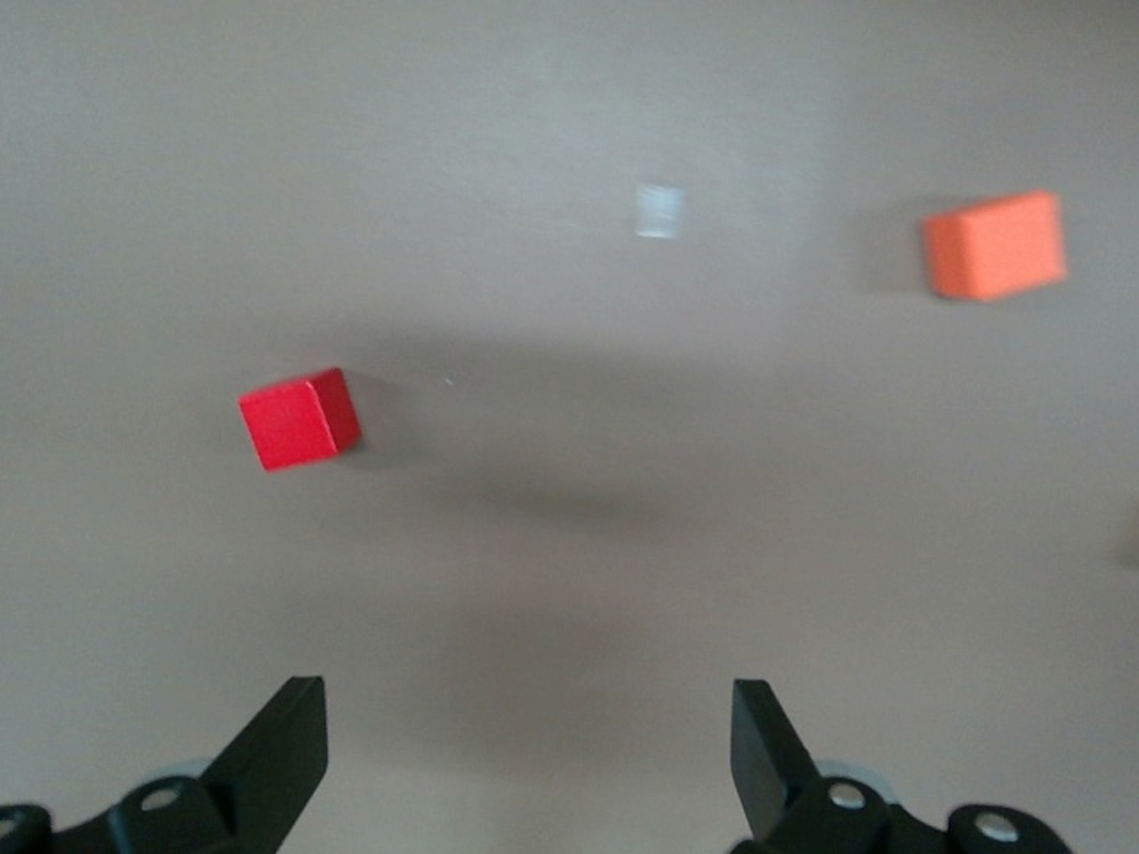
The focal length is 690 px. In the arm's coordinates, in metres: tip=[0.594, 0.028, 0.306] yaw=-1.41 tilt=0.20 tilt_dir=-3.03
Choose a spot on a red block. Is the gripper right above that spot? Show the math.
Red block: pixel (298, 418)
Spot straight below the gripper: (563, 397)
Offset right in the picture ≈ -0.159 m
Offset up in the picture ≈ 0.001 m
Picture right, in the arm's axes = (cos(yaw), sin(yaw)) = (cos(-1.41), sin(-1.41)) = (0.160, -0.987)
Picture up, in the arm's axes = (-sin(yaw), cos(yaw)) = (0.987, 0.160)
Move = offset right × picture right + offset up × picture up = -0.159 × (0.160, -0.987) + 0.001 × (0.987, 0.160) = (-0.024, 0.157) m
Target = tip + move = (0.594, 0.028) + (-0.024, 0.157) = (0.570, 0.185) m
Length of the move = √((-0.024)² + 0.157²) = 0.159 m
Lined up (within 0.02 m)? 0.159 ≥ 0.02, so no
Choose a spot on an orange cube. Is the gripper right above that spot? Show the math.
Orange cube: pixel (993, 249)
Spot straight below the gripper: (563, 397)
Offset right in the picture ≈ 0.246 m
Offset up in the picture ≈ 0.091 m
Picture right, in the arm's axes = (cos(yaw), sin(yaw)) = (cos(-1.41), sin(-1.41)) = (0.160, -0.987)
Picture up, in the arm's axes = (-sin(yaw), cos(yaw)) = (0.987, 0.160)
Move = offset right × picture right + offset up × picture up = 0.246 × (0.160, -0.987) + 0.091 × (0.987, 0.160) = (0.129, -0.228) m
Target = tip + move = (0.594, 0.028) + (0.129, -0.228) = (0.723, -0.200) m
Length of the move = √(0.129² + (-0.228)²) = 0.262 m
Lined up (within 0.02 m)? 0.262 ≥ 0.02, so no
